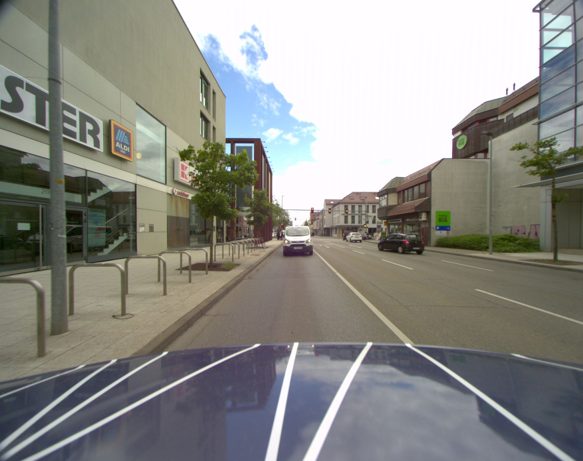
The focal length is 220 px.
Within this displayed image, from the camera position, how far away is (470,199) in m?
21.7

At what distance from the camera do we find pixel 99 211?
14287mm

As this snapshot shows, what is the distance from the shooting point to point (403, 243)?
49.0 feet

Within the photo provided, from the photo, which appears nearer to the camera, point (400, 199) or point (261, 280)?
point (261, 280)

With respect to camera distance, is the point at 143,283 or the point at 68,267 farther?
the point at 68,267

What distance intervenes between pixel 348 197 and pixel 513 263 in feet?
189

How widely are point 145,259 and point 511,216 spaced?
2915 centimetres

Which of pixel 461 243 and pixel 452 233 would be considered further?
pixel 452 233

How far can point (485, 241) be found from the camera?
16.5 metres

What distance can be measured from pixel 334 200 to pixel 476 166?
189 ft

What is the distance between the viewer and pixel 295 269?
31.5 feet

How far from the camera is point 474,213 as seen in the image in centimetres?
2174

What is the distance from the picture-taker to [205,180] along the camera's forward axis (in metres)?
8.55

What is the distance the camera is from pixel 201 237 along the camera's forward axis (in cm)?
2645

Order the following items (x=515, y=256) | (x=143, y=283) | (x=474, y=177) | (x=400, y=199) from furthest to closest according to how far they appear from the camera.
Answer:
1. (x=400, y=199)
2. (x=474, y=177)
3. (x=515, y=256)
4. (x=143, y=283)

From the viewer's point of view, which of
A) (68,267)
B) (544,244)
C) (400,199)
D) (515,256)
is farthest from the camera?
(400,199)

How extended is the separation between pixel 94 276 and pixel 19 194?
658 cm

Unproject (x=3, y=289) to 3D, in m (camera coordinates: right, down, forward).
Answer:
(-7.24, 1.49, 5.63)

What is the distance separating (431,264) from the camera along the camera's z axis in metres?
10.1

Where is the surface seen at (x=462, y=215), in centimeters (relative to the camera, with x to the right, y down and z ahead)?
(1738, -151, 2176)

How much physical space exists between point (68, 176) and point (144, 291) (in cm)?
616

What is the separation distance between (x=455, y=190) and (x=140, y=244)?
2698cm

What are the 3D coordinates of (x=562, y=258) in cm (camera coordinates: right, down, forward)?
(1421, 147, 1106)
